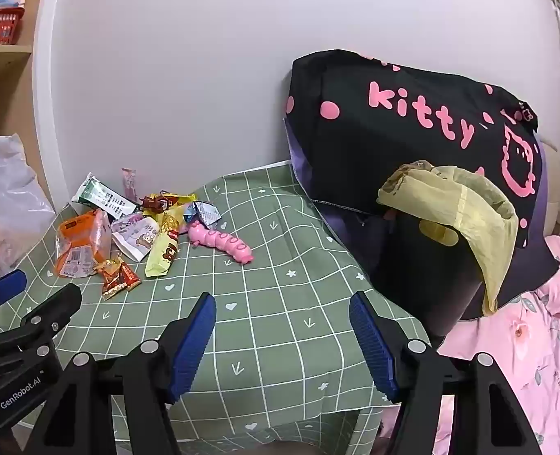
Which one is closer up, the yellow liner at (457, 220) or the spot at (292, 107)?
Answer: the yellow liner at (457, 220)
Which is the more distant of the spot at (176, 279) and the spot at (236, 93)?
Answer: the spot at (236, 93)
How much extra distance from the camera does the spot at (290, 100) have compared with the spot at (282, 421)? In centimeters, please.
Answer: 20.3 cm
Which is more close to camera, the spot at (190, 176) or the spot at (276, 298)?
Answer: the spot at (276, 298)
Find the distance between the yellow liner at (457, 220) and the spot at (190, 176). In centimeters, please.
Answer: 50.6 cm
